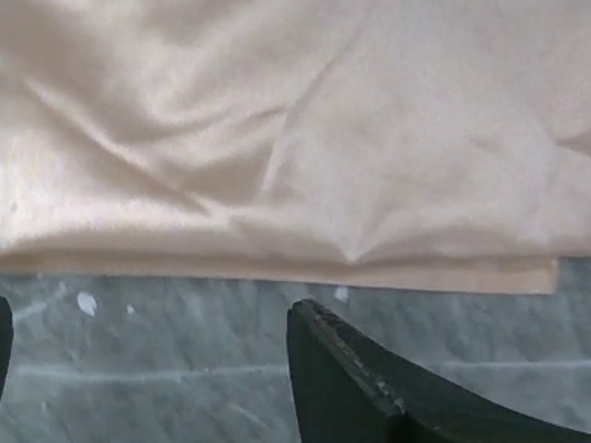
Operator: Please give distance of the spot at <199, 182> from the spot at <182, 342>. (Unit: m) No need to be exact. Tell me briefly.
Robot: Just about 0.06 m.
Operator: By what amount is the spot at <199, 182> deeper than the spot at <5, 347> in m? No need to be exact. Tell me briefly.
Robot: Close to 0.08 m.
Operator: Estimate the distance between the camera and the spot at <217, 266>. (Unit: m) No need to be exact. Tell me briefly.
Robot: I'd say 0.23 m.
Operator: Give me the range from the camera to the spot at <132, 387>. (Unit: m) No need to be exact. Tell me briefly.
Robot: It's roughly 0.22 m from the lens.
